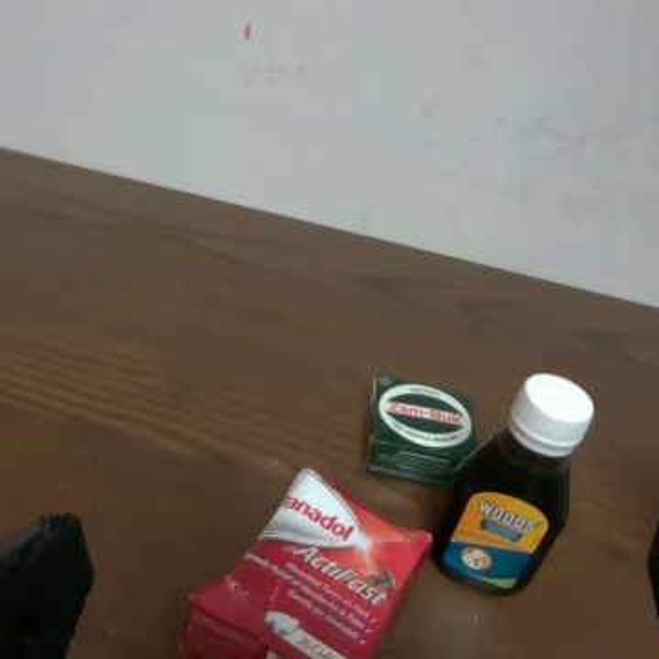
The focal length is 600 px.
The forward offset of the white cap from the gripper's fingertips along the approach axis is 12.2 centimetres.
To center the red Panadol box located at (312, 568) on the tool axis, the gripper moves 1.7 centimetres to the left and 11.6 centimetres down.
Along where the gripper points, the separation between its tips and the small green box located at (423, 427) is 21.0 centimetres.
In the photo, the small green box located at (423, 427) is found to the right of the gripper.
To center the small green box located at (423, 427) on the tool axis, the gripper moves 3.9 centimetres to the right and 12.6 centimetres down.
